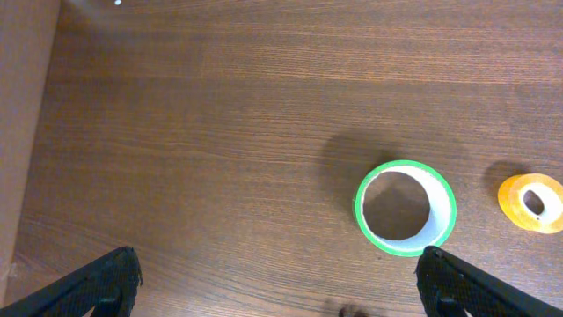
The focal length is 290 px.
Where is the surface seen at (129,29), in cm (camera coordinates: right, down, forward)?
(-22.2, -18.9, 41.1)

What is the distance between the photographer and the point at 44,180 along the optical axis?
0.40 meters

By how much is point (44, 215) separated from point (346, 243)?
1.349 feet

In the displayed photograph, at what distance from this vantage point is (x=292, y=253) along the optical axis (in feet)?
1.07

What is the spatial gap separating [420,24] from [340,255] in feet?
0.94

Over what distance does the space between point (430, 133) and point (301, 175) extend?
15.3 cm

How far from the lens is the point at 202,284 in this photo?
1.120 feet

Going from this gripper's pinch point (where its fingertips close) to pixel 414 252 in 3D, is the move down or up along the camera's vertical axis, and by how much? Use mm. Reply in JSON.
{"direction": "down", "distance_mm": 51}

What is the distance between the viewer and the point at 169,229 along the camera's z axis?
359mm

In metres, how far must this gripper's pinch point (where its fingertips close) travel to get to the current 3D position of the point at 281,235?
0.24

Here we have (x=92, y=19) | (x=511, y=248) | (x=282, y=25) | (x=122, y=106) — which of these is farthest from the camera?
(x=92, y=19)

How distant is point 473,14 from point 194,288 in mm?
460

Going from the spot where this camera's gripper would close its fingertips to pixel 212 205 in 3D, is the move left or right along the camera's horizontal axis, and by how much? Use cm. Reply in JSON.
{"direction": "left", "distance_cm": 8.5}

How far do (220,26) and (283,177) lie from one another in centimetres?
22.2

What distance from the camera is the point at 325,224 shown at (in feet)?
1.07

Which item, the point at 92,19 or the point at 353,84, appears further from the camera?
the point at 92,19

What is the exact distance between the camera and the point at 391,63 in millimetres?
336

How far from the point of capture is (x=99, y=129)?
398 millimetres

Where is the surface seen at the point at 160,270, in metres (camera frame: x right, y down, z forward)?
(-0.151, 0.139, 0.353)

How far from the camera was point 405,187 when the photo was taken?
31.5 centimetres

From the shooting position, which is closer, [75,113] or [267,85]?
[267,85]

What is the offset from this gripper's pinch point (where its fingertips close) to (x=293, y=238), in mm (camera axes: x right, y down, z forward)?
(14, 57, 234)

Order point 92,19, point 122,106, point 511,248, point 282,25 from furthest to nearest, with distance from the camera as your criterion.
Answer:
point 92,19, point 122,106, point 282,25, point 511,248

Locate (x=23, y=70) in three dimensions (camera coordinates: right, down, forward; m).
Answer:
(-0.368, -0.126, 0.402)

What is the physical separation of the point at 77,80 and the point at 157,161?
7.35 inches

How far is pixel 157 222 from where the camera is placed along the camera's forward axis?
363 mm
